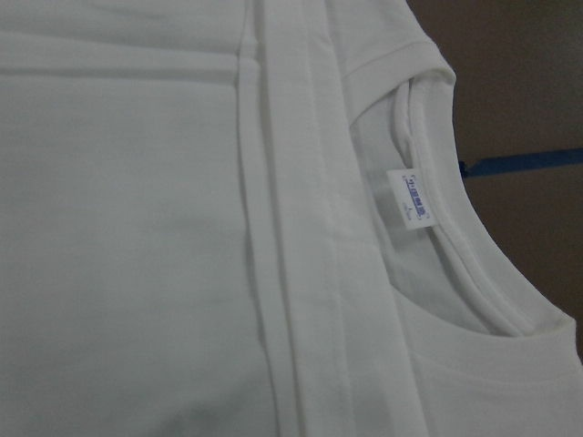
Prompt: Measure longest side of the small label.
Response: 0.030 metres

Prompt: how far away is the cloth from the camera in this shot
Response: 0.167 metres

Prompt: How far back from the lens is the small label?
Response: 0.205 metres

